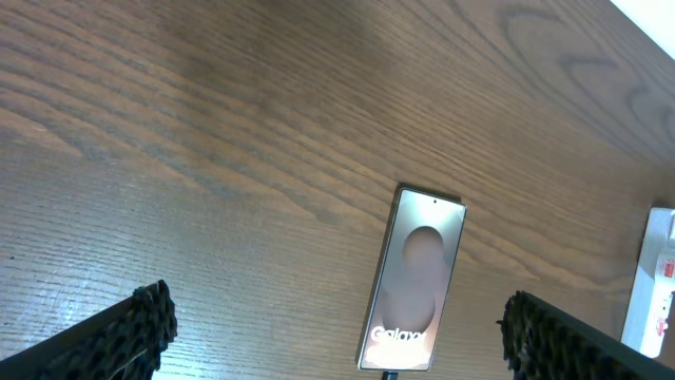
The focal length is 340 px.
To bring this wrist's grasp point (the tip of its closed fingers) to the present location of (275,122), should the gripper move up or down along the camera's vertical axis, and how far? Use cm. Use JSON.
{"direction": "up", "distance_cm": 8.4}

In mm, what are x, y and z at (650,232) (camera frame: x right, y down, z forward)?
(431, 59, 471)

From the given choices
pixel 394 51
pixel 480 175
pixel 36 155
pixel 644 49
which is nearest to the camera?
pixel 36 155

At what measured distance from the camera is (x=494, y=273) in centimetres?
36.0

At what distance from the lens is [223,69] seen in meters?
0.239

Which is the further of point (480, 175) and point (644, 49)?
point (644, 49)

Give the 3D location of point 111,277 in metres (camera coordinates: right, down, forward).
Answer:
(-0.148, 0.056, 0.219)

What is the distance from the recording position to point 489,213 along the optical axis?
1.156 ft

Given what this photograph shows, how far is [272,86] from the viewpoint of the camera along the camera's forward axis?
25.3 cm

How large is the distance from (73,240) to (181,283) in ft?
0.230

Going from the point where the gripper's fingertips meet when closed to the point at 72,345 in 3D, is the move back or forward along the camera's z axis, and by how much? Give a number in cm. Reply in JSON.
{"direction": "back", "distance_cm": 3.2}

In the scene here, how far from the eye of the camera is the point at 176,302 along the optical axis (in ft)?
0.775

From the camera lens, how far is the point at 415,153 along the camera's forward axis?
1.016 ft

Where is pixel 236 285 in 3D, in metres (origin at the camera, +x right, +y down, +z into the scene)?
(-0.076, 0.070, 0.253)

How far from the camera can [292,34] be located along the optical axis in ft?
0.844

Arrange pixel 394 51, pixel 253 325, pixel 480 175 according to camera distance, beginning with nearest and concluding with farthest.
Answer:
pixel 253 325
pixel 394 51
pixel 480 175

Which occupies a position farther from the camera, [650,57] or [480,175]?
[650,57]

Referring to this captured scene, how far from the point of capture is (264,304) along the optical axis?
26.2 cm

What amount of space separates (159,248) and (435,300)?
0.783 feet

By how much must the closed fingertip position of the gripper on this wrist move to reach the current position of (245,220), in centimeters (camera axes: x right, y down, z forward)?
(-6.9, -1.2, 15.7)

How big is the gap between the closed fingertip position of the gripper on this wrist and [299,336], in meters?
0.201

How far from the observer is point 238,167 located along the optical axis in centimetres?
24.8

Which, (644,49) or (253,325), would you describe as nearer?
(253,325)

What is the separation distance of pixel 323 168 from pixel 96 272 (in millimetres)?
168

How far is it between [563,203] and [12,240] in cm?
49.8

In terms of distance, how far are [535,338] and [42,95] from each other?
267 millimetres
